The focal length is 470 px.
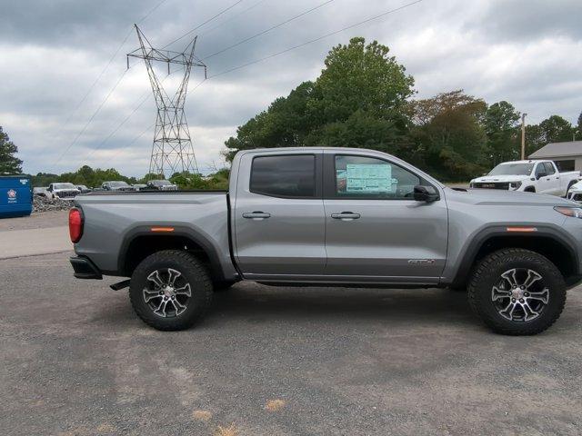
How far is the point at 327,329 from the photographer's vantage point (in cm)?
478

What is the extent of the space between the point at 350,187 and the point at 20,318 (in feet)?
13.2

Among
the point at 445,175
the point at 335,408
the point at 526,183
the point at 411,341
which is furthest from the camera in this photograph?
the point at 445,175

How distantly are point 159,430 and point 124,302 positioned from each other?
3413mm

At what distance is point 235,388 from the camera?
3500 mm

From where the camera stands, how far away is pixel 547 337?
14.6ft

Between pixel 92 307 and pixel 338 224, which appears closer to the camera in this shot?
pixel 338 224

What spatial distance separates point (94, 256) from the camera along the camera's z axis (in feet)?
16.0

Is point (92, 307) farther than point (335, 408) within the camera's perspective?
Yes

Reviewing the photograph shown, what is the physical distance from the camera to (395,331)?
4672 mm

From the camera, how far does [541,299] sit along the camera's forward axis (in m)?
4.40

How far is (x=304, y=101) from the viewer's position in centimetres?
5959

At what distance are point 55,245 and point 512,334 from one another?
10217mm

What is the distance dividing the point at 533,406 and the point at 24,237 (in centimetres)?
1335

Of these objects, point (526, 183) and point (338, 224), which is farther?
point (526, 183)

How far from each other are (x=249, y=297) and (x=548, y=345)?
3461 mm

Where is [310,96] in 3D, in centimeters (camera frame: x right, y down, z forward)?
(247, -1532, 5919)

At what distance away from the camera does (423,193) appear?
14.5 ft

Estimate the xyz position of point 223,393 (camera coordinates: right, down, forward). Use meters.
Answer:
(-0.49, 1.28, 3.42)

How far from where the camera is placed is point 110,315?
544cm

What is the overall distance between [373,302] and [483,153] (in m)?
53.1

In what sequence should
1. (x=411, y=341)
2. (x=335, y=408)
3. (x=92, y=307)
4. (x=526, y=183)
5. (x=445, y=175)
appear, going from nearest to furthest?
1. (x=335, y=408)
2. (x=411, y=341)
3. (x=92, y=307)
4. (x=526, y=183)
5. (x=445, y=175)

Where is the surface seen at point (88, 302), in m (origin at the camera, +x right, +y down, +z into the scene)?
(-2.59, 1.09, 6.01)
